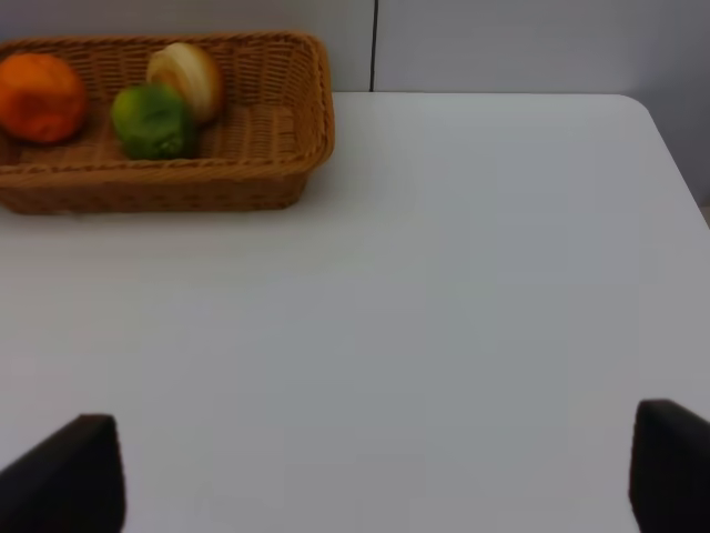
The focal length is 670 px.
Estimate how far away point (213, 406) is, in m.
0.427
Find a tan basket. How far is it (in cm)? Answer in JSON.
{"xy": [272, 136], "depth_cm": 61.1}
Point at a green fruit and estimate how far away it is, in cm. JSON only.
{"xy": [153, 122], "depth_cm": 52.4}
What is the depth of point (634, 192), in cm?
58.3
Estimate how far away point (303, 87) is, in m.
0.612
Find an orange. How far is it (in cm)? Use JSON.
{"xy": [42, 93], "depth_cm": 53.7}
